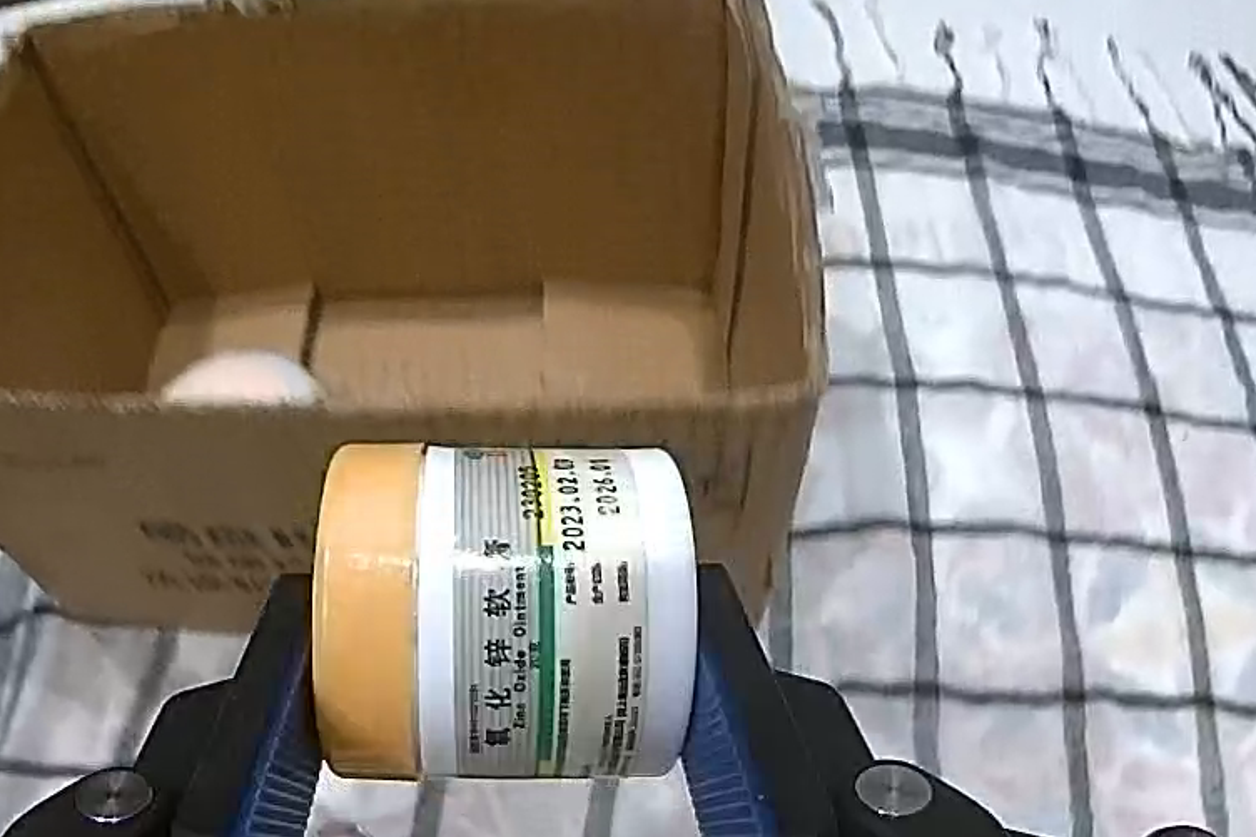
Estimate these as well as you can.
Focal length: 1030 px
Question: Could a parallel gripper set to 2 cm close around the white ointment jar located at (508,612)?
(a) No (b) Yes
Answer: a

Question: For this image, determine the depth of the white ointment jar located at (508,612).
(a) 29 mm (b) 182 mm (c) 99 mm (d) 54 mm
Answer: c

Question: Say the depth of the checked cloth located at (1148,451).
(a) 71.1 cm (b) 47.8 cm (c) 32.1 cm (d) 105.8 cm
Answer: c

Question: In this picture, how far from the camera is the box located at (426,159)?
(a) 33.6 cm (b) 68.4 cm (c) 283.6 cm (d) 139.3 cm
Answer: a

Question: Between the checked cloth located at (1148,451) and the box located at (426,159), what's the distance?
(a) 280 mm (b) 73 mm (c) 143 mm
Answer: a

